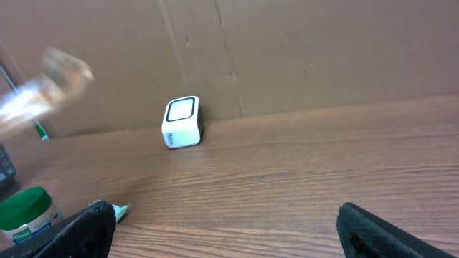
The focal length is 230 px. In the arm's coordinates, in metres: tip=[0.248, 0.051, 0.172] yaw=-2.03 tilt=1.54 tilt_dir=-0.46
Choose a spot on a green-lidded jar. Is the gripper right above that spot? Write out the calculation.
Green-lidded jar: at (31, 213)
Going straight down, the gripper lands: below the picture
Error right in the picture ≈ -0.315 m
Error up in the picture ≈ 0.170 m
Picture right, in the arm's axes = (cos(yaw), sin(yaw)) = (cos(-2.03), sin(-2.03)) = (-0.443, -0.896)
Picture up, in the arm's axes = (-sin(yaw), cos(yaw)) = (0.896, -0.443)
Move = error right × picture right + error up × picture up = -0.315 × (-0.443, -0.896) + 0.170 × (0.896, -0.443) = (0.292, 0.207) m
New position = tip + move = (0.248, 0.051) + (0.292, 0.207) = (0.540, 0.258) m
Length of the move = √(0.292² + 0.207²) = 0.358 m
Lined up (within 0.02 m)? 0.358 ≥ 0.02, so no
